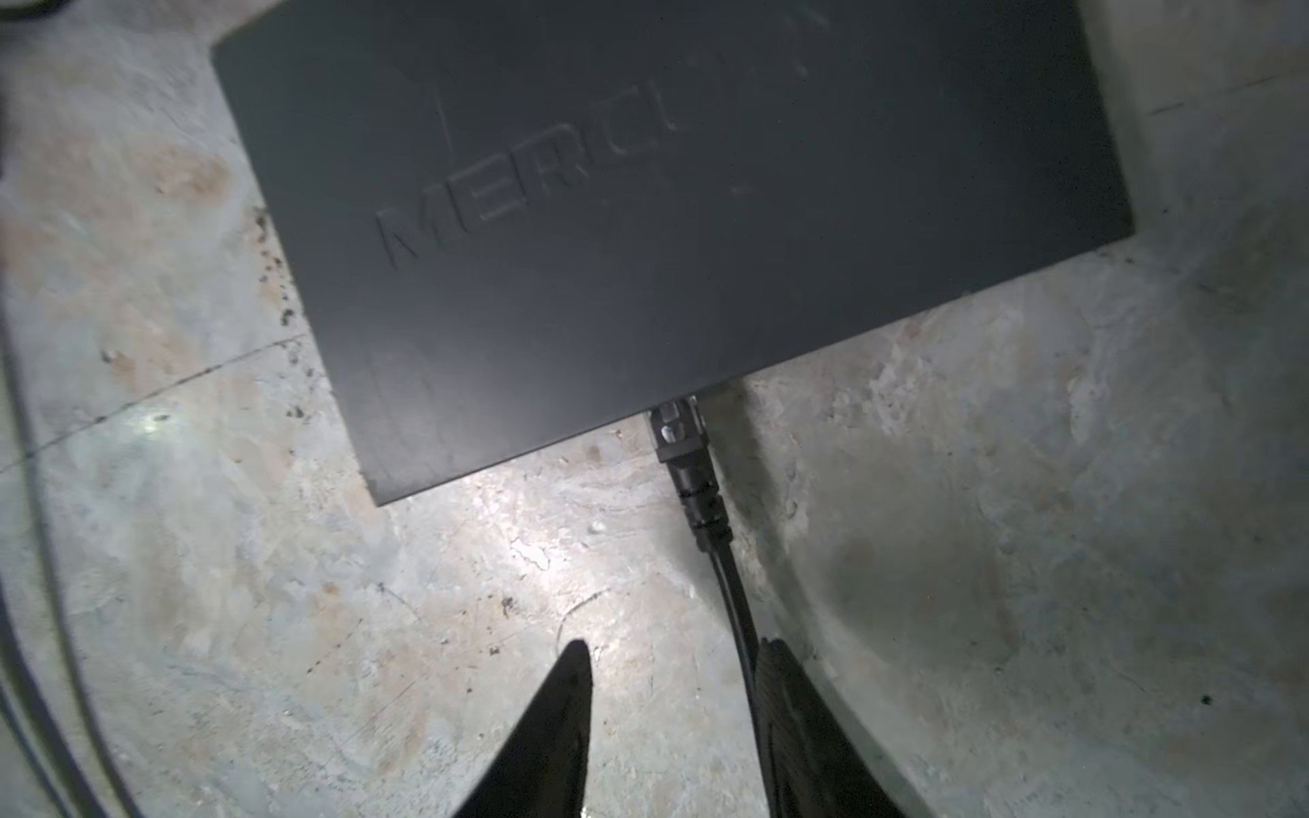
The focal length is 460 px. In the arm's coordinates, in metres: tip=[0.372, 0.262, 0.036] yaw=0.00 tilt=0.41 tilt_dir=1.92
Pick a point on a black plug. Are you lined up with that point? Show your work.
Black plug: pixel (676, 434)
Spot straight below the gripper: (684, 593)
Gap right in the image: about 0.001 m
Gap up in the image: about 0.044 m
Image right, in the arm's axes = (cos(yaw), sin(yaw)) = (cos(0.00), sin(0.00)) = (1.000, 0.000)
Image up, in the arm's axes = (-sin(yaw), cos(yaw)) = (0.000, 1.000)
Move = gap right * image right + gap up * image up = 0.001 * (1.000, 0.000) + 0.044 * (0.000, 1.000) = (0.001, 0.044) m
Target = tip + move = (0.372, 0.262) + (0.001, 0.044) = (0.373, 0.306) m
Distance to move = sqrt(0.001^2 + 0.044^2) = 0.044 m
Lined up (within 0.02 m)? 0.044 >= 0.02, so no
